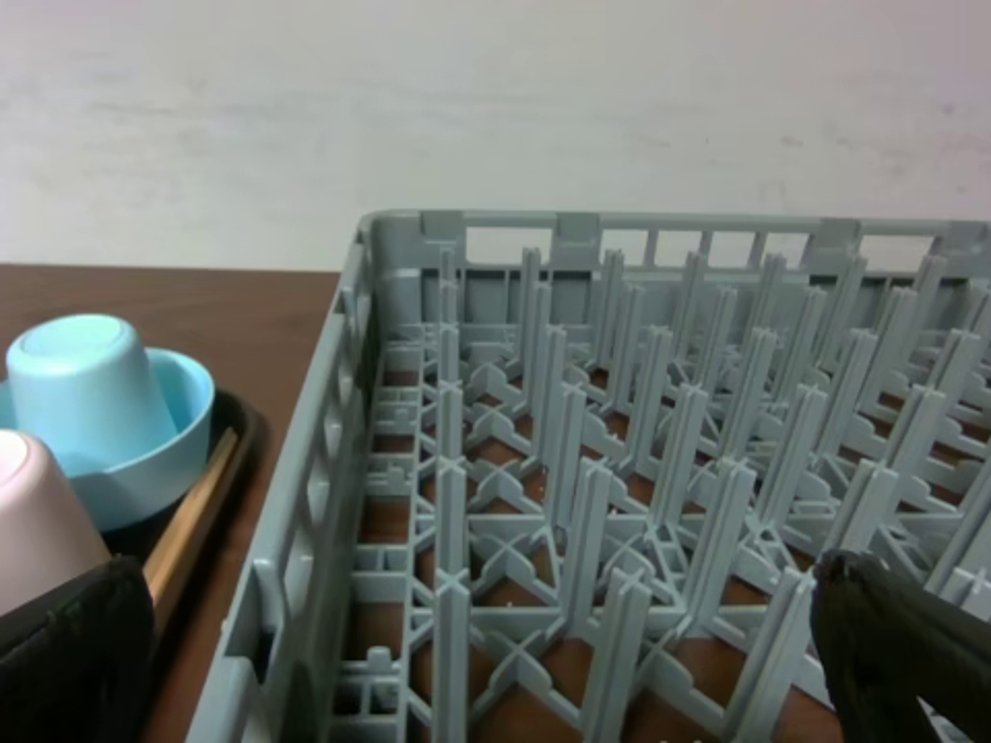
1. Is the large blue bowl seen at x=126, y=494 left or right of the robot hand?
left
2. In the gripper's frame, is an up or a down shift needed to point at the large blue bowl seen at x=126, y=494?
down
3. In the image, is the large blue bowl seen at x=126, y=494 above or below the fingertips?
above
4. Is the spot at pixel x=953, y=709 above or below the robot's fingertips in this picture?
below
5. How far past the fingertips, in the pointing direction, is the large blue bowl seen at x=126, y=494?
18.6 centimetres
